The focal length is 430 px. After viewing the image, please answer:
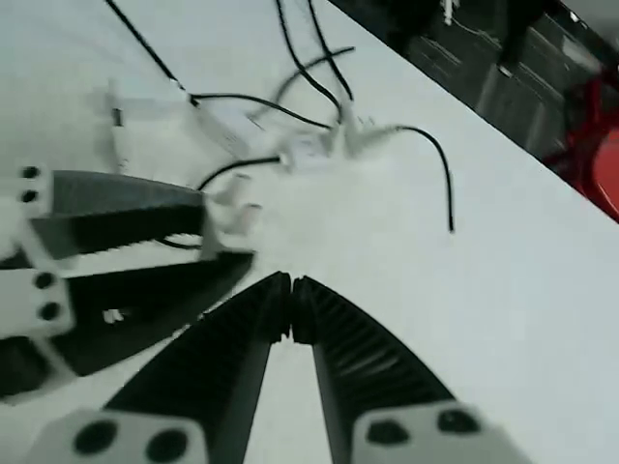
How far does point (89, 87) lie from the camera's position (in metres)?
0.347

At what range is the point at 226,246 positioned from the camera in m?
0.152

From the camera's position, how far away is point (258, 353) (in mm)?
102

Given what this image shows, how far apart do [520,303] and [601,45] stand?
1956 mm

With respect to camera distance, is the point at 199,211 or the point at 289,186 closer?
the point at 199,211

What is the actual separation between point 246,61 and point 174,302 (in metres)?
0.323

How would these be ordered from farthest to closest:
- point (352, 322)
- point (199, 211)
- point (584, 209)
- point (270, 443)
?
point (584, 209) → point (270, 443) → point (199, 211) → point (352, 322)

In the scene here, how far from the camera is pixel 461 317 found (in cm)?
39.7

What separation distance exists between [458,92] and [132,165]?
1486mm

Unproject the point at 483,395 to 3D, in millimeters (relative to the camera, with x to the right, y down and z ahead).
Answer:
(143, 142, 379)

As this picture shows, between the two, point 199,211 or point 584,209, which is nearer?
point 199,211

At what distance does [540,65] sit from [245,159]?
71.82 inches

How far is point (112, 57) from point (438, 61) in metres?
1.473

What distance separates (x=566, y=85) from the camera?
5.900 feet

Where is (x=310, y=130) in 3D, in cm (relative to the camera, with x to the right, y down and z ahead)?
(-0.7, -9.5, 40.7)

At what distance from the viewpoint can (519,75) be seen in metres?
1.725

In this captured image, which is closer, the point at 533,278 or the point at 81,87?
the point at 81,87

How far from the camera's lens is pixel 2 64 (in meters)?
0.330

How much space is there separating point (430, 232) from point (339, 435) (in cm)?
35.4

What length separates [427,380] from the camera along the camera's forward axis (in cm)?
8.6

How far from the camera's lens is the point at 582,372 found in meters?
0.423

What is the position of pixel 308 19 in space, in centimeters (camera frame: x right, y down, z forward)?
(-1.0, -21.8, 44.8)

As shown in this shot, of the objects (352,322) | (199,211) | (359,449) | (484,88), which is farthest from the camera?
(484,88)
